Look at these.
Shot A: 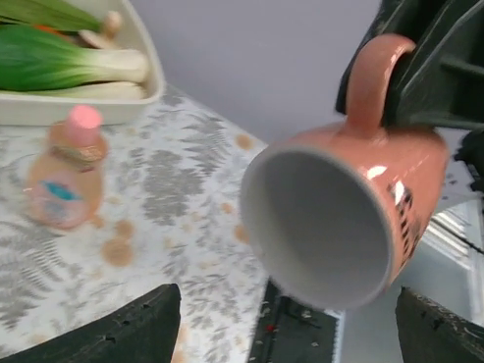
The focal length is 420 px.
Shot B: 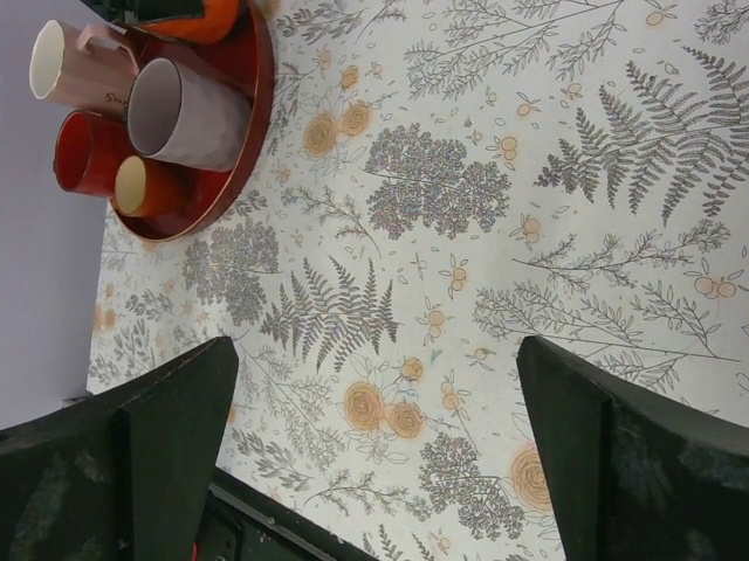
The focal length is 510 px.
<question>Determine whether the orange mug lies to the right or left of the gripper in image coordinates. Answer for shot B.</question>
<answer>left</answer>
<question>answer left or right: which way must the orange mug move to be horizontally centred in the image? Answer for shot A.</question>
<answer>left</answer>
